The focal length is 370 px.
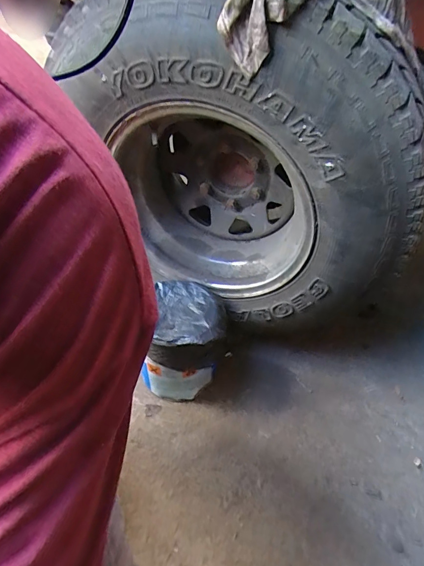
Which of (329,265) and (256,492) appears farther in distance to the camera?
(256,492)

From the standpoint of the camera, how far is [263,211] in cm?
81.5

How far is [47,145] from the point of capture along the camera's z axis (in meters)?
0.145

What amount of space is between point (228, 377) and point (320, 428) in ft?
0.741

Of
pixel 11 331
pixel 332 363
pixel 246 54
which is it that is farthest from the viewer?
pixel 332 363

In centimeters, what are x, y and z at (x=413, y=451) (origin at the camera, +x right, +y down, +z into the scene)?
(42.7, 35.4, 79.1)

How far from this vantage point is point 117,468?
0.788 feet

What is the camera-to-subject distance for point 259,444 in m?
0.777

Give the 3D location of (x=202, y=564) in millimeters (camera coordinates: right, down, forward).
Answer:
(-13, 461, 651)

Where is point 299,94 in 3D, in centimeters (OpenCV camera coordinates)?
(11.3, -24.3, 45.7)

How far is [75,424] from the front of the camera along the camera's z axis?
17.4 centimetres

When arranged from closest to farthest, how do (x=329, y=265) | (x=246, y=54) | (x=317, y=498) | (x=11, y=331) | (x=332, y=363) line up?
(x=11, y=331) < (x=246, y=54) < (x=329, y=265) < (x=317, y=498) < (x=332, y=363)

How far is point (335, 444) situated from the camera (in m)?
0.779

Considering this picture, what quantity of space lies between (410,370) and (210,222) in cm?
61.1

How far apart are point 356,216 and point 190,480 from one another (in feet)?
1.863

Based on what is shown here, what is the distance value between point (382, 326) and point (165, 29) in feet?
2.828

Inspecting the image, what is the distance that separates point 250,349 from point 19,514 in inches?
31.02

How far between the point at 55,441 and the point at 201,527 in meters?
0.625

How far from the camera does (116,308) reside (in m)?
0.168

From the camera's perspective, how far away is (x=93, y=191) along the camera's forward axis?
15.7cm

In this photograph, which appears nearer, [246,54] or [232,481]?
[246,54]

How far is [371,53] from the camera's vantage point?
1.452 feet
